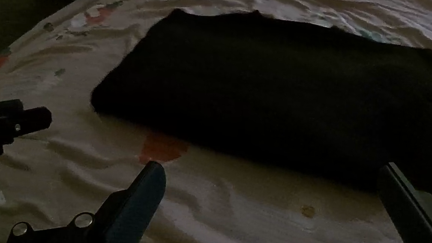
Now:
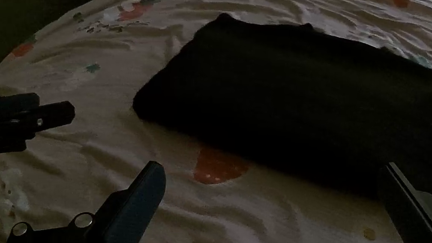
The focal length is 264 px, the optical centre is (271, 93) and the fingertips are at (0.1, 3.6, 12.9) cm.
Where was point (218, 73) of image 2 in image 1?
[166, 63]
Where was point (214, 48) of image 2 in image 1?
[166, 41]
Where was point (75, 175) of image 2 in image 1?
[41, 168]
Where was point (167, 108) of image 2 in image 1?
[118, 100]
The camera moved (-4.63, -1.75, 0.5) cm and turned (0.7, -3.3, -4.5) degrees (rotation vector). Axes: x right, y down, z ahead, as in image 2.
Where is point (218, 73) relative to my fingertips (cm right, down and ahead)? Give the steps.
Same point in image 1: (166, 63)
Lens distortion: too large to triangulate
Estimated depth ≈ 31.3 cm
Right of the camera = (x − centre x) × depth / focal length = (218 − 271) × 31.3 / 264 = -6.3 cm
Down from the camera = (y − centre y) × depth / focal length = (73 − 93) × 31.3 / 264 = -2.4 cm
From the fingertips = (right, down, depth) − fingertips = (-6.3, -2.4, 31.3) − (0.1, 3.6, 12.9) = (-6.4, -6.0, 18.4) cm
Would the fingertips close on that exact spot? no
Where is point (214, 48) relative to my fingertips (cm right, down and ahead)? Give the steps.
Same point in image 1: (166, 41)
Lens distortion: too large to triangulate
Estimated depth ≈ 35.6 cm
Right of the camera ≈ -7.9 cm
Down from the camera ≈ -6.2 cm
From the fingertips = (right, down, depth) − fingertips = (-7.9, -6.2, 35.6) − (0.1, 3.6, 12.9) = (-8.0, -9.8, 22.7) cm
Would the fingertips close on that exact spot? no
